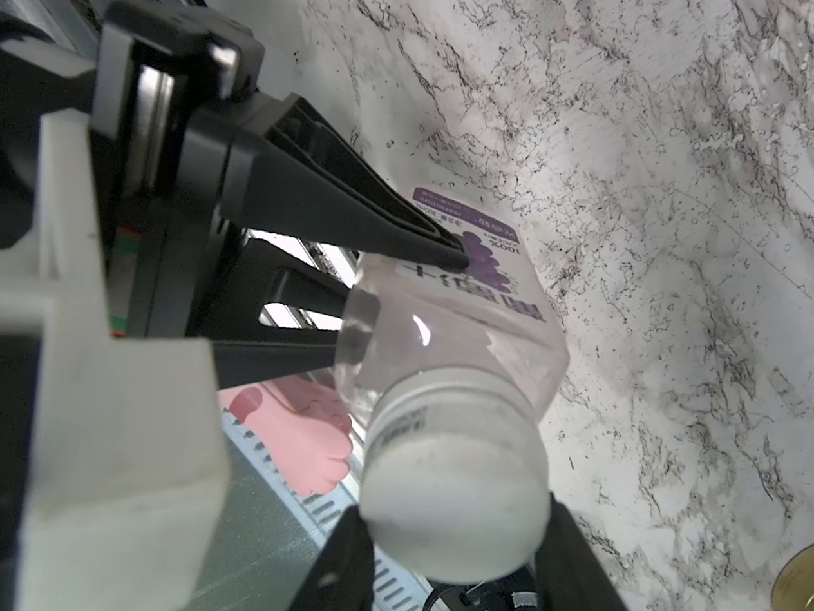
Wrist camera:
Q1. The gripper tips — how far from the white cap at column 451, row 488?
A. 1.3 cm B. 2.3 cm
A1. B

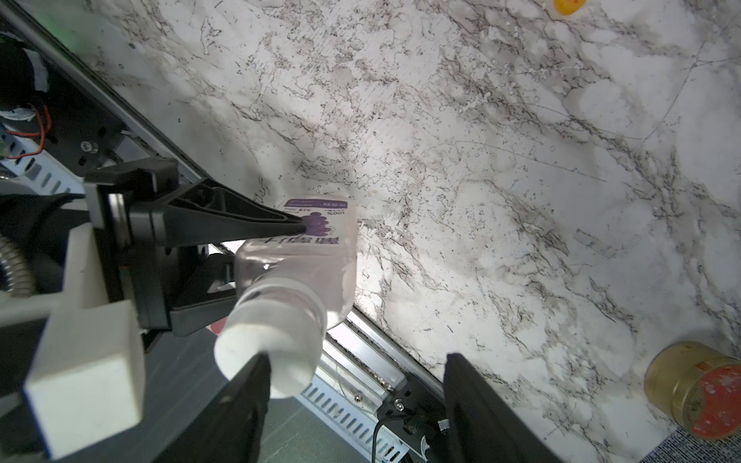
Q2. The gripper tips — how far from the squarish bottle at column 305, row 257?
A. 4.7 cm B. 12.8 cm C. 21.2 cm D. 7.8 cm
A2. D

